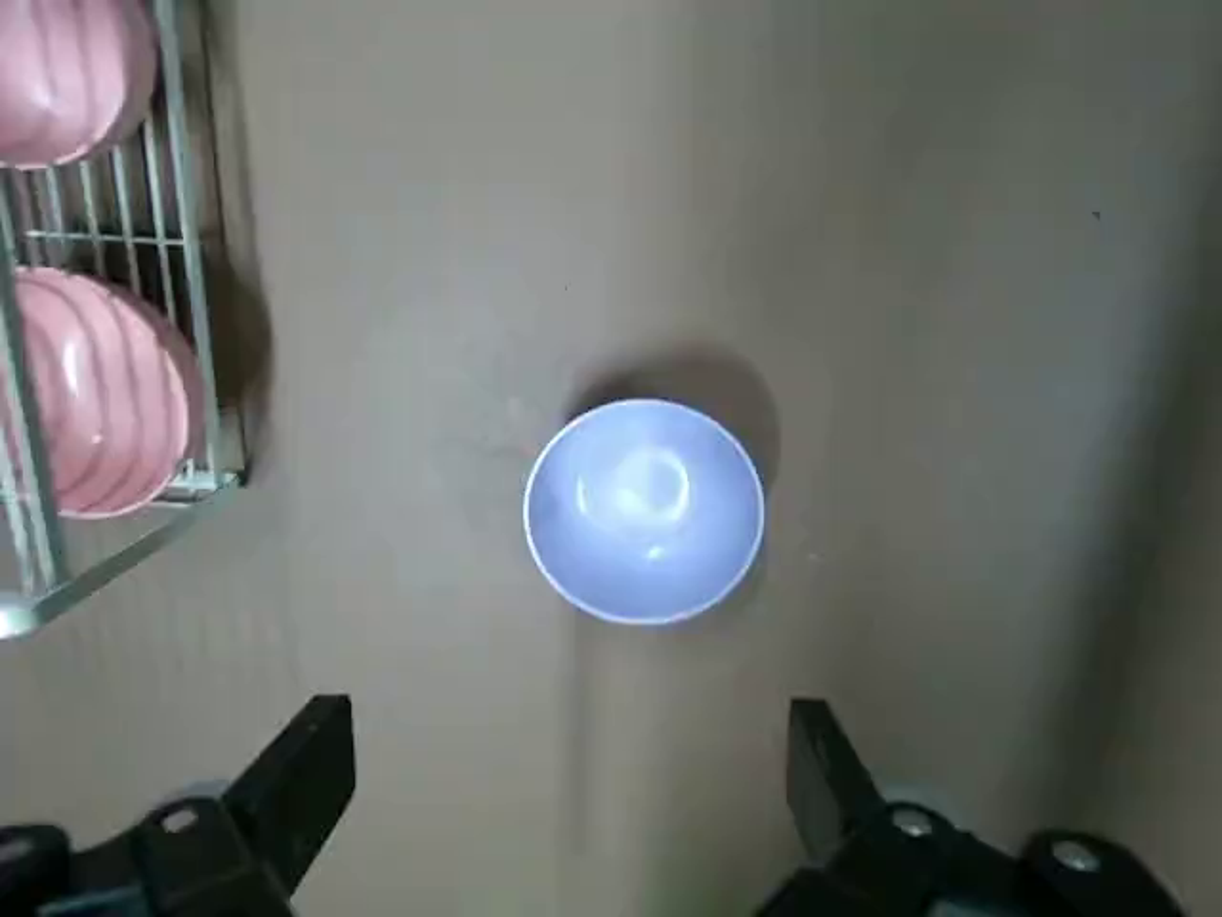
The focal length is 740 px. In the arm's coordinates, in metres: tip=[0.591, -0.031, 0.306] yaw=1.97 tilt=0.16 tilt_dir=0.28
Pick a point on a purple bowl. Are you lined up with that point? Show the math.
Purple bowl: pixel (646, 511)
Going straight down, the gripper lands at: (617, 416)
Gap right in the image ≈ 0.018 m
Gap up in the image ≈ -0.064 m
Image right, in the arm's axes = (cos(yaw), sin(yaw)) = (cos(1.97), sin(1.97)) = (-0.389, 0.921)
Image up, in the arm's axes = (-sin(yaw), cos(yaw)) = (-0.921, -0.389)
Move = gap right × image right + gap up × image up = 0.018 × (-0.389, 0.921) + (-0.064) × (-0.921, -0.389) = (0.052, 0.041) m
Target = tip + move = (0.591, -0.031) + (0.052, 0.041) = (0.643, 0.010) m
Length of the move = √(0.052² + 0.041²) = 0.066 m
Lined up (within 0.02 m)? 0.066 ≥ 0.02, so no
